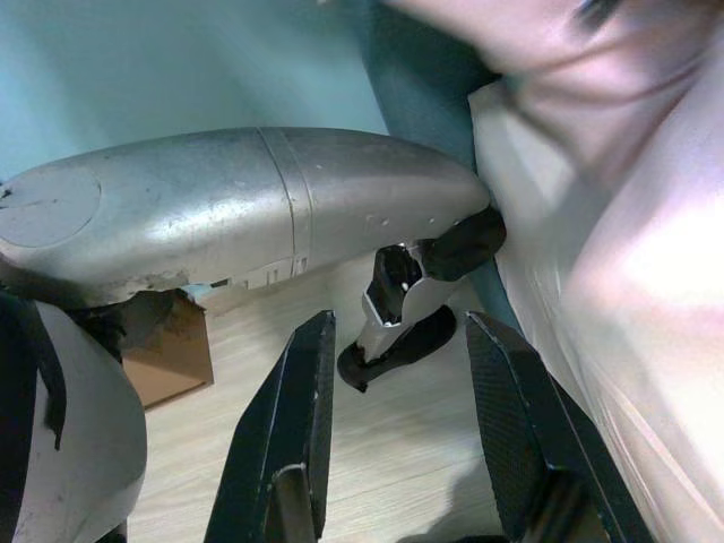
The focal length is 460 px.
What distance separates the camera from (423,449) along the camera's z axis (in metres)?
0.67

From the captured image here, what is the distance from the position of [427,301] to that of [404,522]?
14.59 inches

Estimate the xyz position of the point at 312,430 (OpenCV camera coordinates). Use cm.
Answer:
(-0.8, 2.6, 7.4)

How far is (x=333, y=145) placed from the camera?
10.59 inches

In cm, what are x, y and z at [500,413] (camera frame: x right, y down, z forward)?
(2.6, 2.7, 8.6)

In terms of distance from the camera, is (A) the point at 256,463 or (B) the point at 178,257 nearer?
(A) the point at 256,463

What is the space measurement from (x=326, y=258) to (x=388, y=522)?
0.51 m

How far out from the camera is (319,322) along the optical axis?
0.10 metres

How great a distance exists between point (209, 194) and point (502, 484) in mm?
195

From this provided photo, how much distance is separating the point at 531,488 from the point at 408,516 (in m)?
0.65

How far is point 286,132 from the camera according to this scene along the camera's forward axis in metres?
0.27

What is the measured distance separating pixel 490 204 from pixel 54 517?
30.4 centimetres

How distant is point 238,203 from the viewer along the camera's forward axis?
23.4 cm

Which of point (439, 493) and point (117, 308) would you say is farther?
point (439, 493)

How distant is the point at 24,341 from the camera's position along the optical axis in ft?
0.56

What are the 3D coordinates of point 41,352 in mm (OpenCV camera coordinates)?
(-123, 32, 176)

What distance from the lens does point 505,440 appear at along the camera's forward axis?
8.3 cm

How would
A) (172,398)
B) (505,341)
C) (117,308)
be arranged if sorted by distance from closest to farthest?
(505,341), (117,308), (172,398)

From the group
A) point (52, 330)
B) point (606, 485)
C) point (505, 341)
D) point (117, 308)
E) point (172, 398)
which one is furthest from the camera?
point (172, 398)

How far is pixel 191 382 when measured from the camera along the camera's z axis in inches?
35.18

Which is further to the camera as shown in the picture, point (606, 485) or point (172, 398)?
point (172, 398)

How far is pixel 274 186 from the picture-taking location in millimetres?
242

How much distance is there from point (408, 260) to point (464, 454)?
37.1cm
